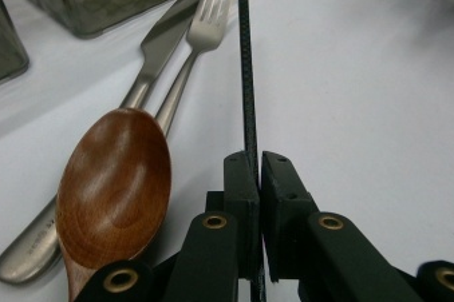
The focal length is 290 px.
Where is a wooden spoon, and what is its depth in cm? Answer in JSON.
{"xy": [113, 194], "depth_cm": 11.2}
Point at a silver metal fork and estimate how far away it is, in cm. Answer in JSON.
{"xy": [206, 32], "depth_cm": 20.0}
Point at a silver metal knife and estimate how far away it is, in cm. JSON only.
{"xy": [32, 254], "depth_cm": 10.7}
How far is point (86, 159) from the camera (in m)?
0.115
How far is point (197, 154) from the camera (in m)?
0.149
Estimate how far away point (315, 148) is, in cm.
16.5
